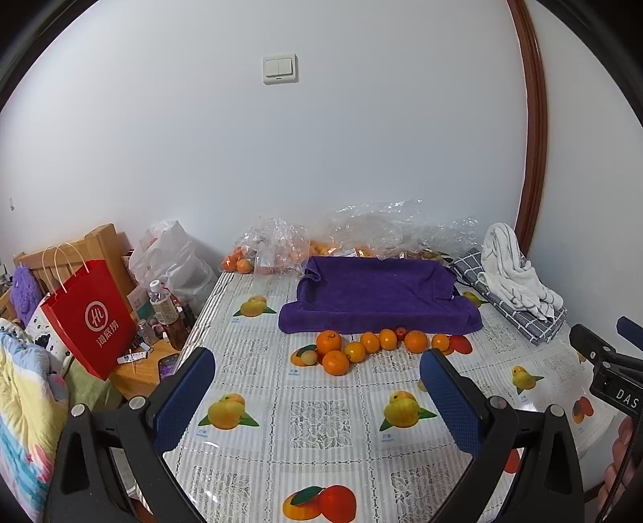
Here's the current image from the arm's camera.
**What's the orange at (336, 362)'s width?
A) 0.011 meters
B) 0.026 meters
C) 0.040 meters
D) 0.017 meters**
C)

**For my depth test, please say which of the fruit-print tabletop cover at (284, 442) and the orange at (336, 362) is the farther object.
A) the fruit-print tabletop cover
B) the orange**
B)

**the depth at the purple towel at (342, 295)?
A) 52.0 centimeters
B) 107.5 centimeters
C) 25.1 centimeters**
A)

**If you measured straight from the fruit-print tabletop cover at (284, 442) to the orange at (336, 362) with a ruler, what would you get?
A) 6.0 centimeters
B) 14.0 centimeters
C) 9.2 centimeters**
B)

